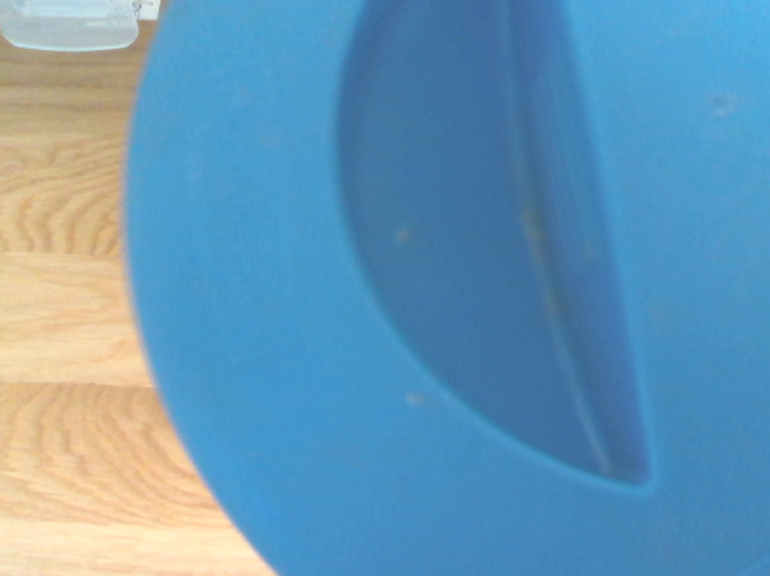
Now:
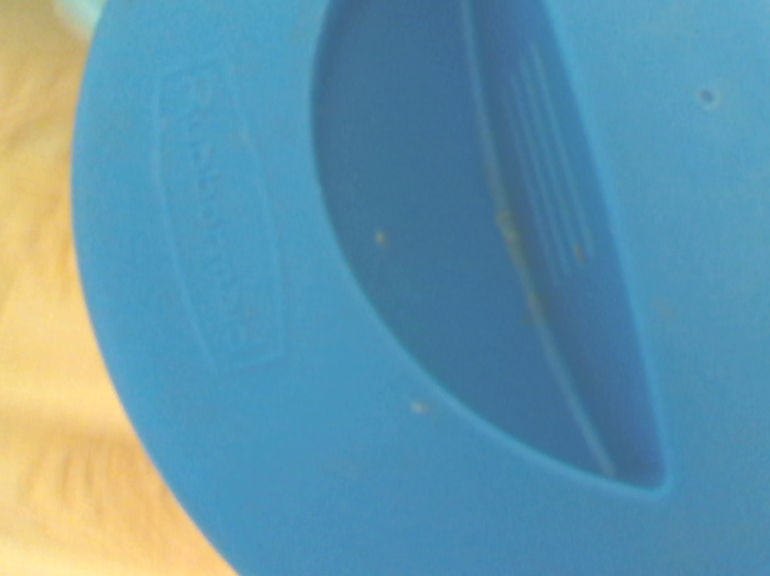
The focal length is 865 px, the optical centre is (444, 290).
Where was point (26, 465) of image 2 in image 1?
out of view
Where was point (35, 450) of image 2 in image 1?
[3, 391]
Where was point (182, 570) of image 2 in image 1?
[182, 494]
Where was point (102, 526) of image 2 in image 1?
[88, 460]
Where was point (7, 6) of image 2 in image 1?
out of view
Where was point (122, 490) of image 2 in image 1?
[103, 419]
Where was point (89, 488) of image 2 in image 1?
[67, 421]
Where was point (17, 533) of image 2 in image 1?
out of view
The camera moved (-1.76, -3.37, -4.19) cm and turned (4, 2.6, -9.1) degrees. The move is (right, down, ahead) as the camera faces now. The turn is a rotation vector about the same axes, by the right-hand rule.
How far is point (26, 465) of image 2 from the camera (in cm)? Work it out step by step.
Same point in image 1: out of view, so can't triangulate
Depth ≈ 36.0 cm
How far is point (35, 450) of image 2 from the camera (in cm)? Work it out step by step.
Same point in image 1: (3, 391)
Lens distortion: small
Without the rotation = (3, 391) rotated by (-4, -2.6, 9.1) degrees = (-67, 379)
Shift in x = -67 − 35 = -102 px
Pixels from centre = -67 − 444 = -511 px
Depth = (focal length × move right − pixels from centre × move ahead) ÷ shift = (865 × (-1.76) − (-511) × (-4.19)) ÷ (-102) = (-1522.4 − 2141.09) ÷ (-102) = -3663.49 ÷ (-102) = 35.9 cm
